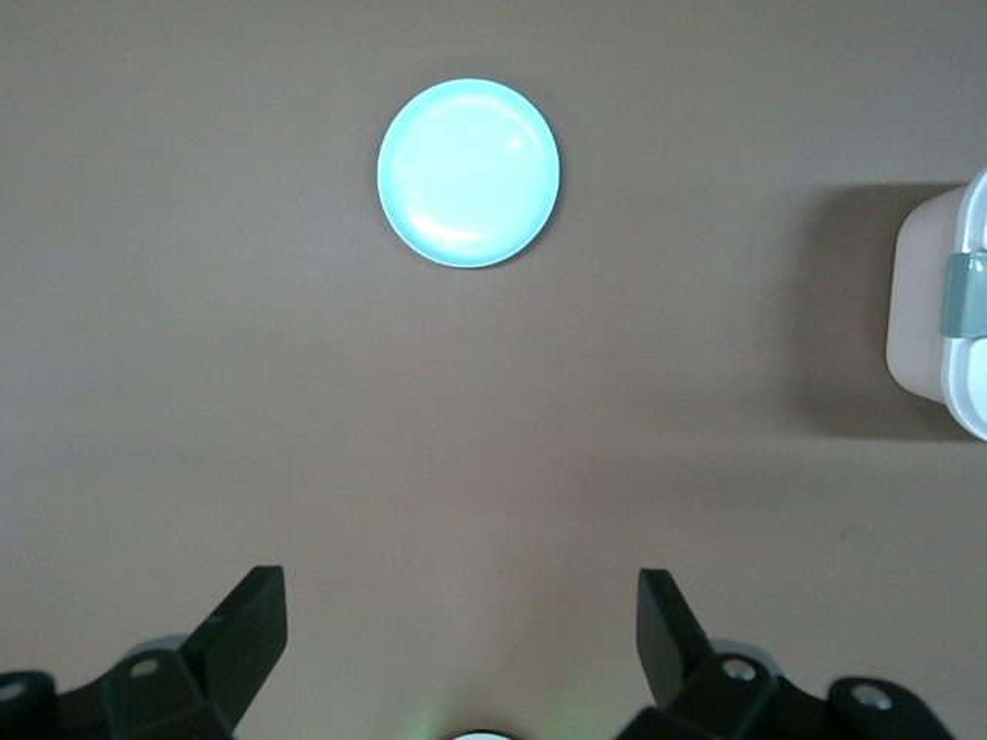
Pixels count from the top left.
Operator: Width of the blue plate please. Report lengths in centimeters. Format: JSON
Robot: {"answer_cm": 18.4}
